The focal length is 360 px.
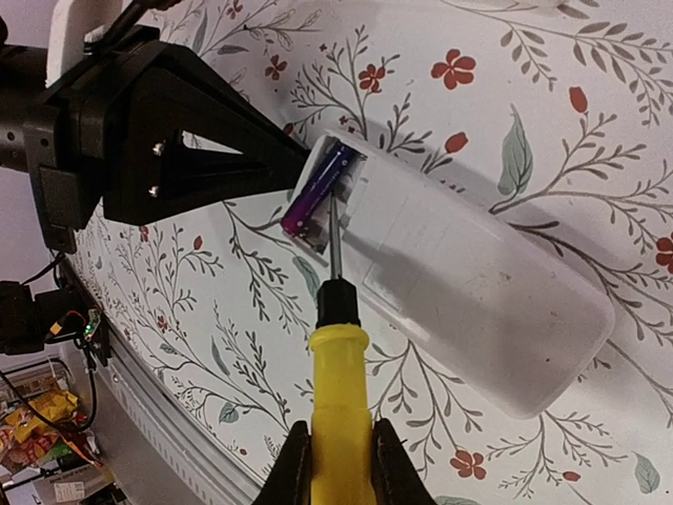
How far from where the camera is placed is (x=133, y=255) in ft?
0.927

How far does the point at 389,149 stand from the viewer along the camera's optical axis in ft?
0.460

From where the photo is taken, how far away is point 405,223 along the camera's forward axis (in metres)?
0.124

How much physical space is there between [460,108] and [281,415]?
0.618 ft

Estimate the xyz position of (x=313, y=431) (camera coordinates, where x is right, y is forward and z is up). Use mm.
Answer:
(-6, 86, -48)

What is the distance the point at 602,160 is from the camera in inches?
3.79

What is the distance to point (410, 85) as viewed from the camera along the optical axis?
0.131 m

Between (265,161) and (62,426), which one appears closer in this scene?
(265,161)

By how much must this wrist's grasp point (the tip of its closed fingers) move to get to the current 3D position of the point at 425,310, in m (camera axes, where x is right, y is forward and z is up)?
(0.030, 0.032, 0.031)

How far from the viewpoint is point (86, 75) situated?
0.090 metres

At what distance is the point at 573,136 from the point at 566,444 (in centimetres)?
11.9

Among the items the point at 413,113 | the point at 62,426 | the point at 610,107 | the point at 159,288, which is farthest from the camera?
the point at 62,426

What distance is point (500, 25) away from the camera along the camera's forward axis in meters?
0.107

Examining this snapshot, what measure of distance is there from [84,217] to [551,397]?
170 millimetres

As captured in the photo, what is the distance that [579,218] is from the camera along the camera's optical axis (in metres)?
0.104

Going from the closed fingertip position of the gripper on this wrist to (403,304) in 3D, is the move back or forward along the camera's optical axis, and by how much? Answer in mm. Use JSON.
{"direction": "forward", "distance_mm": 37}

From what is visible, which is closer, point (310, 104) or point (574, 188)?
point (574, 188)

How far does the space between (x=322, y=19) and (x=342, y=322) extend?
0.456ft

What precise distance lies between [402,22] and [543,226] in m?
0.099

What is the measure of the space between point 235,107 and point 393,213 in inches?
3.03

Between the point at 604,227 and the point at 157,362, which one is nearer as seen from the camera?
the point at 604,227

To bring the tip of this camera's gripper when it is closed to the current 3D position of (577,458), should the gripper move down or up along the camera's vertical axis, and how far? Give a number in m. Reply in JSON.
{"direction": "down", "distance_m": 0.034}

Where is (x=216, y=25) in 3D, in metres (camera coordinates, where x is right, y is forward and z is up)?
(-0.078, 0.189, 0.143)

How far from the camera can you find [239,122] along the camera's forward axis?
0.128 metres

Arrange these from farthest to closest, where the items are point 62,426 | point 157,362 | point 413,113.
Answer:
point 62,426, point 157,362, point 413,113

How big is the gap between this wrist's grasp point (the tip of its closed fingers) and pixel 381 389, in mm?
68

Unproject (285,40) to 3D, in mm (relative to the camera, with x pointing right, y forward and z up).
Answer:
(-27, 161, 108)
